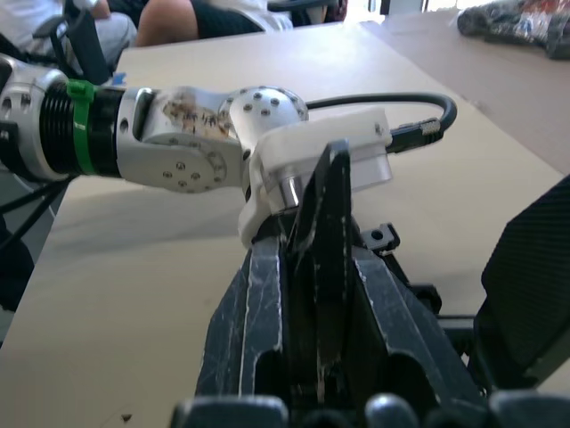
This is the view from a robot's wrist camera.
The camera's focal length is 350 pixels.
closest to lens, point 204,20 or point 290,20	Point 204,20
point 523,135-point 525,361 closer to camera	Point 525,361
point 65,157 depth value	20.3cm
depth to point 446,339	6.3cm
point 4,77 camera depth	19.3cm
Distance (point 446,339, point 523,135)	33.4cm
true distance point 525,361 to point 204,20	110.3cm
